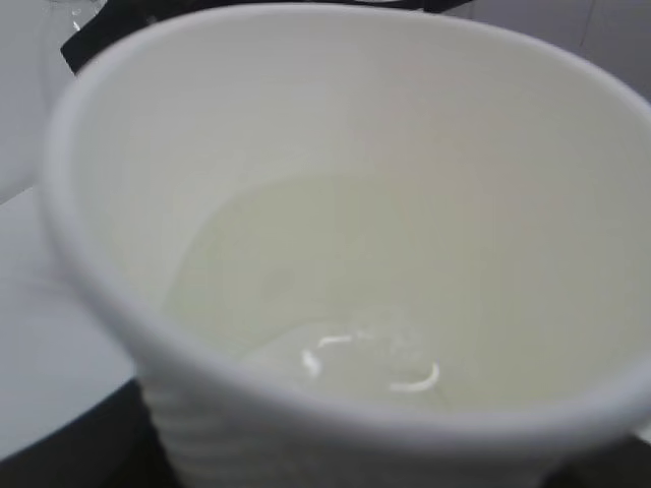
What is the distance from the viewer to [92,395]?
12.12 inches

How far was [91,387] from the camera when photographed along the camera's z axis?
1.030 feet

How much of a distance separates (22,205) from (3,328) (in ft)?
0.594

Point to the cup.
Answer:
(346, 183)

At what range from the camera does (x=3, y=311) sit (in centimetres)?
36.8

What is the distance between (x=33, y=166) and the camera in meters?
0.534

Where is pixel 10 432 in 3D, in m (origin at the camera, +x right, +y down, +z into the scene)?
(-0.179, 0.116, 0.286)

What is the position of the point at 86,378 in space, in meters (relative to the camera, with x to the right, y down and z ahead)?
(-0.151, 0.096, 0.320)

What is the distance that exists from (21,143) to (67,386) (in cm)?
30.9

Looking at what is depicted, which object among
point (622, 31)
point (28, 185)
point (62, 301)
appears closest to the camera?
point (62, 301)

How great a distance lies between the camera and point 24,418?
0.294 m

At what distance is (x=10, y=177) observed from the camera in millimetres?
506

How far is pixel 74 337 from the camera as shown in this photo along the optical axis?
35.0cm

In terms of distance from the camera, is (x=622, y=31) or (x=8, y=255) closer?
(x=8, y=255)

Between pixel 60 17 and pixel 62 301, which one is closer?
pixel 62 301

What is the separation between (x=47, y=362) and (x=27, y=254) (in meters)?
0.136

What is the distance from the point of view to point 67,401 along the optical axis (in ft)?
1.002

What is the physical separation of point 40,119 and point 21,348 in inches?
11.46
